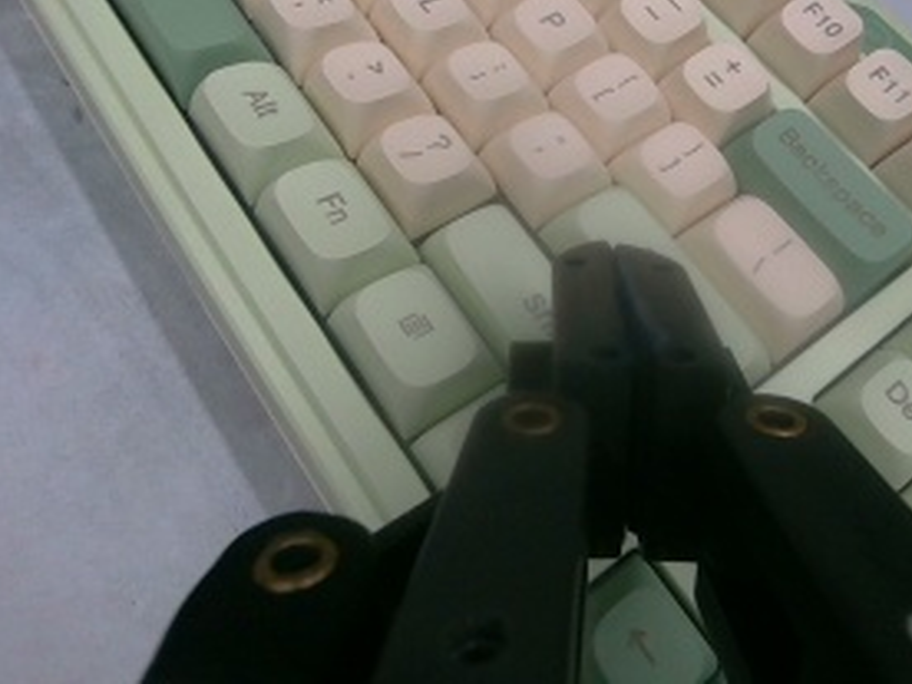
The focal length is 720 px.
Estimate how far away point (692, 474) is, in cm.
7.8
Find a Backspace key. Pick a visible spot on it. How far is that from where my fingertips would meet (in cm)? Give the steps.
Where the fingertips would meet: at (610, 329), depth ≈ 11.2 cm
Backspace key: at (821, 203), depth ≈ 12.5 cm
Ahead = object depth − fingertip depth = 12.5 − 11.2 = 1.3 cm
Right of the fingertips ≈ 3.8 cm
Down from the fingertips ≈ -2.1 cm
Straight-line distance = √(ahead² + right² + down²) = √(1.3² + 3.8² + (-2.1)²) = 4.5 cm
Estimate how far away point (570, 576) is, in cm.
5.4
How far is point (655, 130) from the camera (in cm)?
13.2
